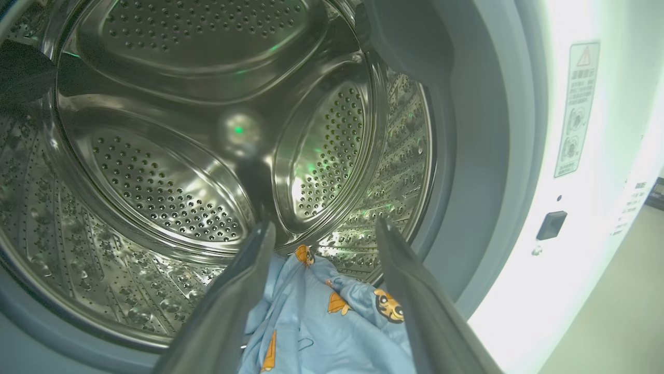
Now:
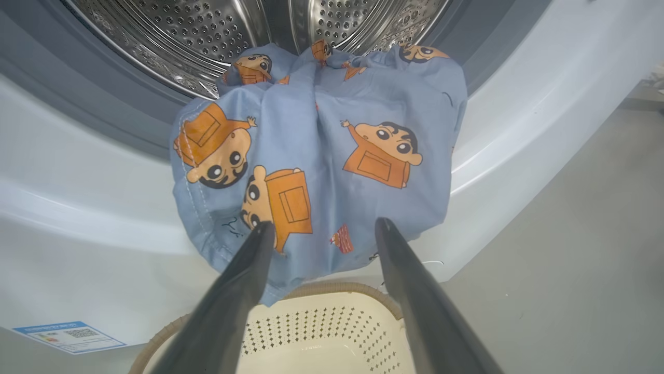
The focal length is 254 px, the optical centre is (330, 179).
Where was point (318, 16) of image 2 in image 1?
[300, 195]
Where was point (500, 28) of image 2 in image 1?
[469, 296]
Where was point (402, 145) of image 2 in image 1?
out of view
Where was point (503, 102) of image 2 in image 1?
[487, 335]
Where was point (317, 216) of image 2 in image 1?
out of view
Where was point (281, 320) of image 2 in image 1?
out of view
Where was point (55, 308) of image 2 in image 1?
out of view
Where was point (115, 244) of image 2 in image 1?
out of view
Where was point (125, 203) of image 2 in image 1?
out of view
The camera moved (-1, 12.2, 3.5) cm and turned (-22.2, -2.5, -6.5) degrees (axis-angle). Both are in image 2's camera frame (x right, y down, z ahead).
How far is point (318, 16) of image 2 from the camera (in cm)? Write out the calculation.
Match in image 1: (300, 195)
Lens distortion: small
With the camera's turn undone = (300, 195) rotated by (22.2, 2.5, 6.5) degrees = (314, 91)
Parallax in y = 91 - 16 = 75 px
Pixels from centre = 91 - 179 = -88 px
Depth = (focal length × move down - pixels from centre × move ahead) / parallax = (254 × 12.2 - (-88) × 3.5) / 75 = (3098.8 - (-308)) / 75 = 3406.8 / 75 = 45.4 cm
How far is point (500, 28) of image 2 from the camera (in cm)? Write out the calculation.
Match in image 1: (469, 296)
Lens distortion: small
With the camera's turn undone = (469, 296) rotated by (22.2, 2.5, 6.5) degrees = (461, 206)
Parallax in y = 206 - 28 = 178 px
Pixels from centre = 206 - 179 = 27 px
Depth = (focal length × move down - pixels from centre × move ahead) / parallax = (254 × 12.2 - 27 × 3.5) / 178 = (3098.8 - 94.5) / 178 = 3004.3 / 178 = 16.9 cm
